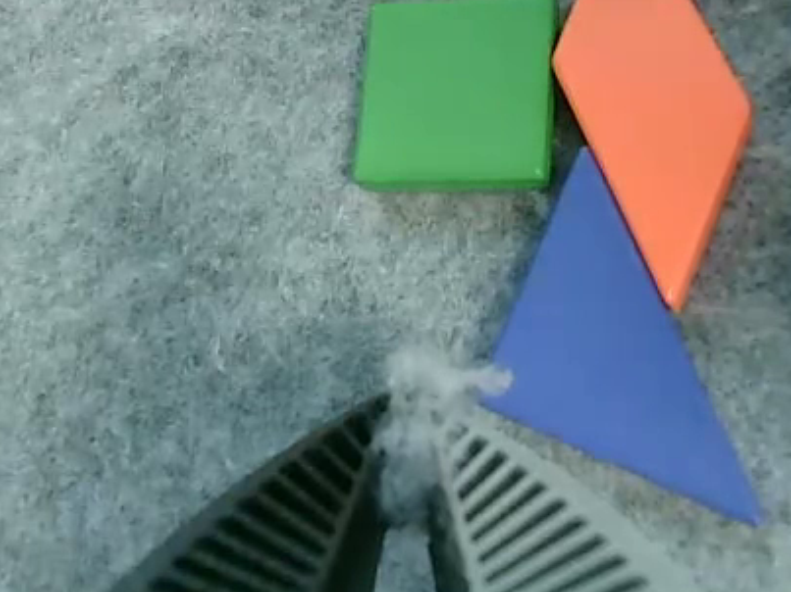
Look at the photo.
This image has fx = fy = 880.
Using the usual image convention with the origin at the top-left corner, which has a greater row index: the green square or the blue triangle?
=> The blue triangle.
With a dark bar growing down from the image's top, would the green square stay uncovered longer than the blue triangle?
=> No.
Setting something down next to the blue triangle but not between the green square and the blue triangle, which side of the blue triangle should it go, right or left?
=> Right.
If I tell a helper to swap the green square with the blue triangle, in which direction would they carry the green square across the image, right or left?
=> Right.
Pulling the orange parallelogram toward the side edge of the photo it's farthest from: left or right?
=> Left.
